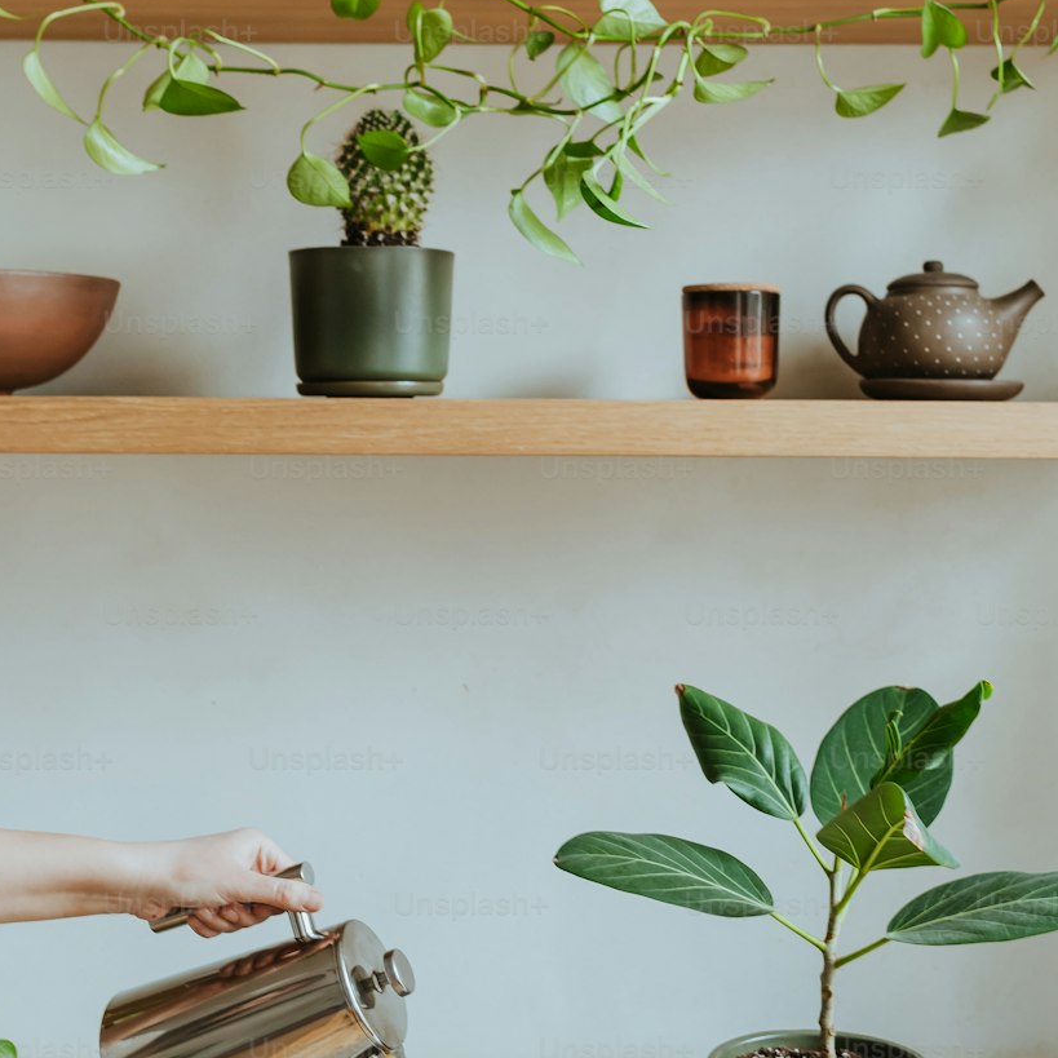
The stainless steel french press is at a depth of 1.49 m.
The straight-line distance between the stainless steel french press seen at column 253, row 1036 and the polka dot teapot seen at column 933, row 327 is 0.68 m.
The range from the camera to the polka dot teapot is 1.67 m.
Looking through the camera, the spot at column 12, row 956 is about 1.86 m away.
The spot at column 1037, row 536 sits 1.87 m from the camera.
The distance between the camera and the spot at column 243, row 479 comes out to 1.85 m.
Measured in 3D, the distance from the spot at column 12, row 956 to the spot at column 119, row 673 is 0.24 m.
